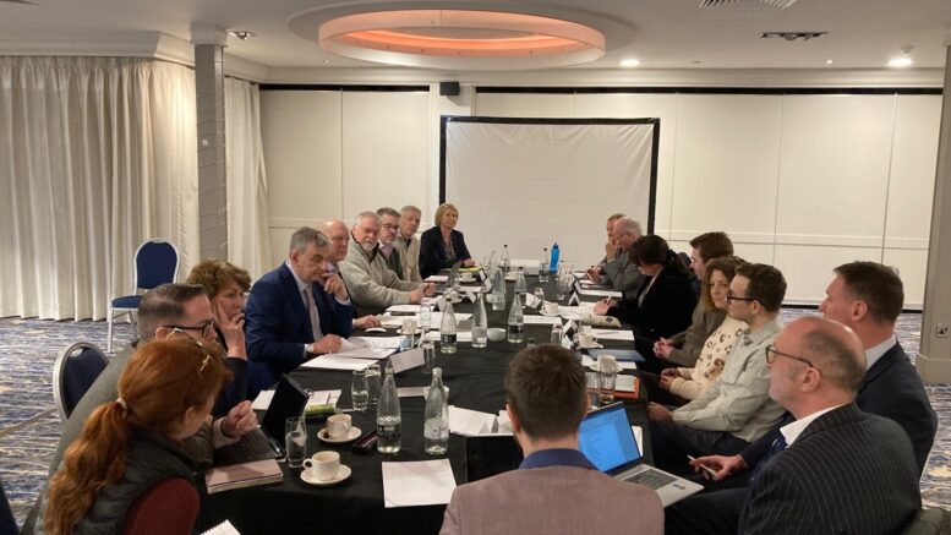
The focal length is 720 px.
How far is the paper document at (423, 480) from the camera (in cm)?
200.4
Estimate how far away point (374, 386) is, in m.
2.621
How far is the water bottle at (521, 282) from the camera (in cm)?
524.2
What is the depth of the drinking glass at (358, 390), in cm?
260.4
